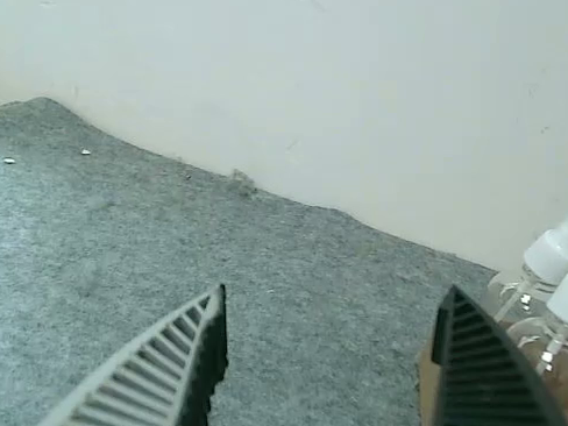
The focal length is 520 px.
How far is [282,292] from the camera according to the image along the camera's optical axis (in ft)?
1.232

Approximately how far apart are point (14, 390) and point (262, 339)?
139 millimetres

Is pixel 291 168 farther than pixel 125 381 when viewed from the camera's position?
Yes

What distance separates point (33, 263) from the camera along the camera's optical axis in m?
0.352

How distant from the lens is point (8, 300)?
0.318 m

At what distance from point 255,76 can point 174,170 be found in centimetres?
12.2

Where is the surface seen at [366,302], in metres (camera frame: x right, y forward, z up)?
(0.060, 0.386, -0.066)

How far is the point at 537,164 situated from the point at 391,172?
0.116 m

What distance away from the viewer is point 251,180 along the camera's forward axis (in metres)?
0.501

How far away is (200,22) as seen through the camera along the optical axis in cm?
46.7

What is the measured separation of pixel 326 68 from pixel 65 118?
27.7cm

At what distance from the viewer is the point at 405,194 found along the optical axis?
0.471 metres

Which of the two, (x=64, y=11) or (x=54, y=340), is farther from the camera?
(x=64, y=11)

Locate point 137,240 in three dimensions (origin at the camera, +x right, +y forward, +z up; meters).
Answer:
(-0.111, 0.398, -0.021)

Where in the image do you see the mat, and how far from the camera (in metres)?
(338, 296), 0.386 metres

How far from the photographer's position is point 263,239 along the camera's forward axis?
1.422 ft

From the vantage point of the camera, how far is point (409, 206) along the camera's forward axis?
0.475 meters

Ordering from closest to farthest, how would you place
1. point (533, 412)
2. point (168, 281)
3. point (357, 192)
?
1. point (533, 412)
2. point (168, 281)
3. point (357, 192)
